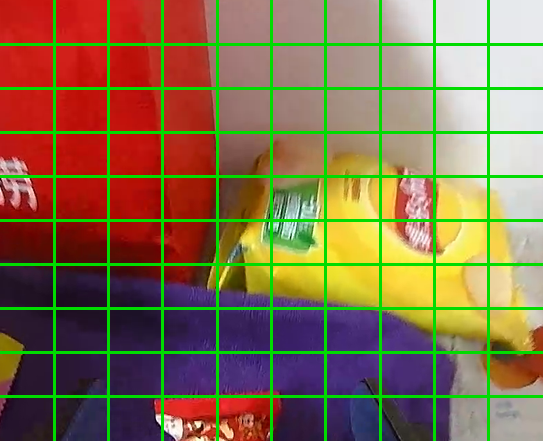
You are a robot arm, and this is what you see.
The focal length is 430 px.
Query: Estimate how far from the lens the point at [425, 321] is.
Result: About 210 millimetres.
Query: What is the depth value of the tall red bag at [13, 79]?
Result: About 134 millimetres.
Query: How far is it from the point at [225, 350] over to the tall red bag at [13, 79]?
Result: About 154 millimetres.
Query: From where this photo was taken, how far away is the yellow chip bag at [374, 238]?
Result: About 221 millimetres.
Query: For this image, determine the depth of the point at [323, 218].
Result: About 224 millimetres.
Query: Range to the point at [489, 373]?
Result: About 214 millimetres.
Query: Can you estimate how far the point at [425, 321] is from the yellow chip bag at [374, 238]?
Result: About 52 millimetres.
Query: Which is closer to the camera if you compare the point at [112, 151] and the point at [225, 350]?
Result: The point at [112, 151].
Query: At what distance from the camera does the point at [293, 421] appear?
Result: About 178 millimetres.
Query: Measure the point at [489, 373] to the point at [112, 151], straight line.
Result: About 227 millimetres.
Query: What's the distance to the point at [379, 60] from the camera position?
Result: About 248 millimetres.
